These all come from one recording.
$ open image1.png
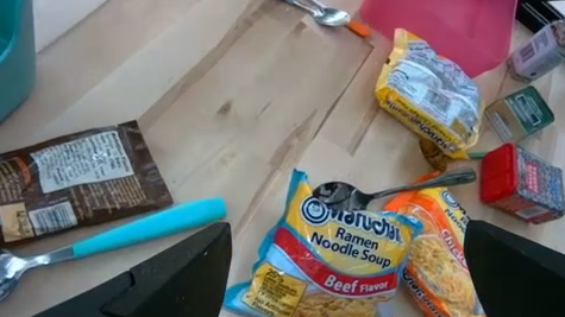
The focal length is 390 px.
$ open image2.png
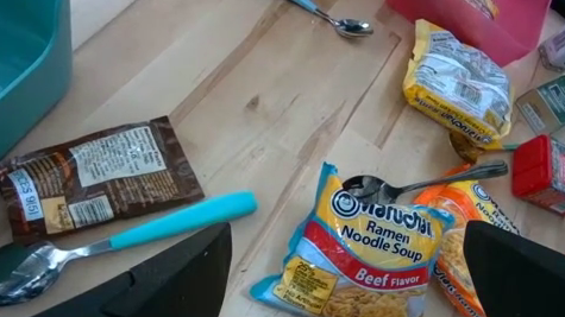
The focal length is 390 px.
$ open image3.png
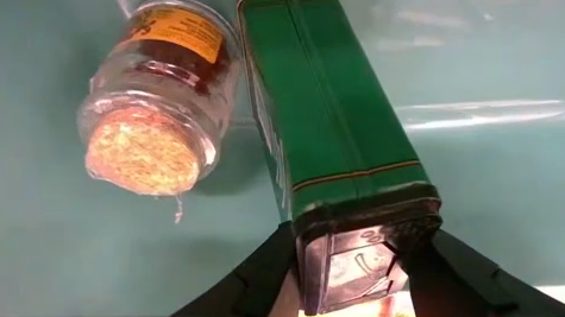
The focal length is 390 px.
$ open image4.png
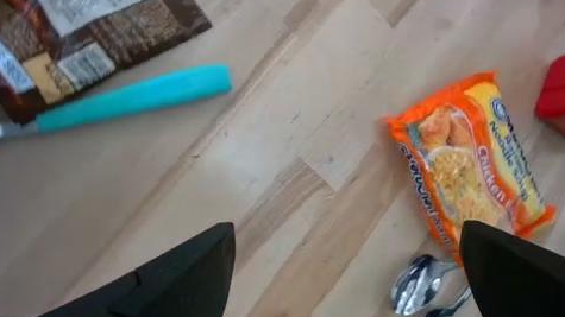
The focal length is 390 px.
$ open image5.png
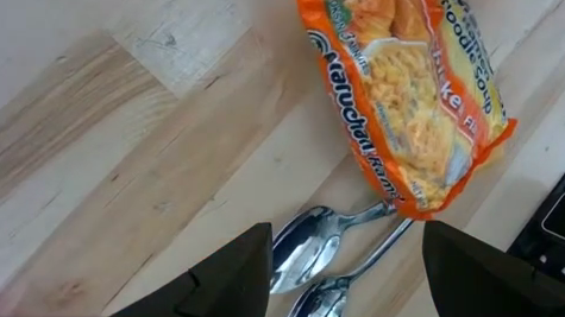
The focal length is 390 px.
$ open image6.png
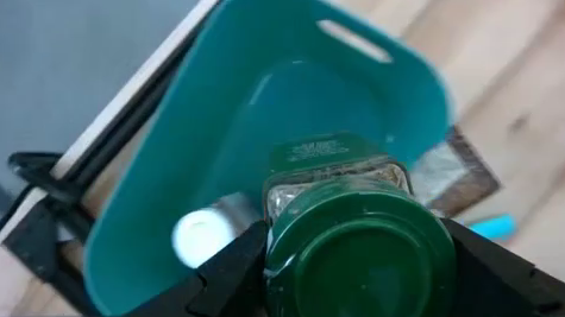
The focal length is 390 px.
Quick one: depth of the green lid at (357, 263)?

about 8.4 centimeters

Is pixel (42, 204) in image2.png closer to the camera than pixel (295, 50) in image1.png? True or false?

true

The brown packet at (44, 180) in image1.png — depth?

about 27.3 centimeters

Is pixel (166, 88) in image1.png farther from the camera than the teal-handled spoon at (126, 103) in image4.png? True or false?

true

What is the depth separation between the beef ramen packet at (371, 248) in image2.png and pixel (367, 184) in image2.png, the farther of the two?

about 7.5 centimeters

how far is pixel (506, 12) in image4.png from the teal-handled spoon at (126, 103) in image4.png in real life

about 32.8 centimeters

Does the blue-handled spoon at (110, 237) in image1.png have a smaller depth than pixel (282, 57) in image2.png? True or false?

true

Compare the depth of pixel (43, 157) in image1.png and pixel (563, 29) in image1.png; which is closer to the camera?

pixel (43, 157) in image1.png

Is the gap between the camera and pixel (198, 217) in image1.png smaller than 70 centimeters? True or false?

true

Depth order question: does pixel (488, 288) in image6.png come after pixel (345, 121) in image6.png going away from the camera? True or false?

false

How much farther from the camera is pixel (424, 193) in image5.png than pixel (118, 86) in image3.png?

9.2 centimeters

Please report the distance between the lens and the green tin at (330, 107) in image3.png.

about 9.2 centimeters

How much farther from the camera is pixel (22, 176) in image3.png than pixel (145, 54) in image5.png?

3.8 centimeters

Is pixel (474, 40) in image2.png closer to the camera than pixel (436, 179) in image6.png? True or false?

false

